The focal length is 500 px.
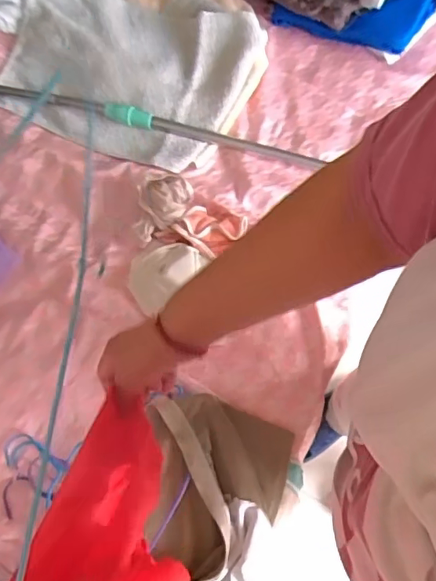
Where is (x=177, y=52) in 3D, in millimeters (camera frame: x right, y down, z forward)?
(-73, -457, 1026)

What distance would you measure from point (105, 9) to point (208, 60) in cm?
24.8

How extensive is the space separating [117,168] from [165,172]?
9.7 cm

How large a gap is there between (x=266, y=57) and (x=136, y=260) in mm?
468

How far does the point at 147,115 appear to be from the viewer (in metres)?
0.982

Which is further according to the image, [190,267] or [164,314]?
[190,267]

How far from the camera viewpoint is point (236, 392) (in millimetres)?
836

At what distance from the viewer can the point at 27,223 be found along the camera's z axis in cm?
95.6

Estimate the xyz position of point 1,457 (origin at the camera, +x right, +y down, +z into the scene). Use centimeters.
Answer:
(-34.9, 27.4, 83.4)

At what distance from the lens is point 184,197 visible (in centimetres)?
91.3

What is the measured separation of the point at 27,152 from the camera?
996mm

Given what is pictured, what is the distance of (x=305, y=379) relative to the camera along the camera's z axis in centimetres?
84.8

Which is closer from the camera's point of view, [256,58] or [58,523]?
[58,523]

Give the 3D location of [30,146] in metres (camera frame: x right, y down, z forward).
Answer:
(-0.344, -0.265, 1.001)

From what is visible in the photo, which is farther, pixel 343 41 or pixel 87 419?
pixel 343 41

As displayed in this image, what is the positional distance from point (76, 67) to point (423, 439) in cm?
98.4

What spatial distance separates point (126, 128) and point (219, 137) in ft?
0.572

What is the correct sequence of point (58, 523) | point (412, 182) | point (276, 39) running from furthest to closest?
point (276, 39) > point (58, 523) > point (412, 182)

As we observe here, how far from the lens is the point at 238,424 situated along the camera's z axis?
82.1cm

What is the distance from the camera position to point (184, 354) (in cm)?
46.8

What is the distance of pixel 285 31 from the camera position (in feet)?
3.459

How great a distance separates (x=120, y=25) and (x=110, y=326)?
0.604m

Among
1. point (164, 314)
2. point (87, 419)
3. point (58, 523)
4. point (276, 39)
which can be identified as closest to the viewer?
point (58, 523)
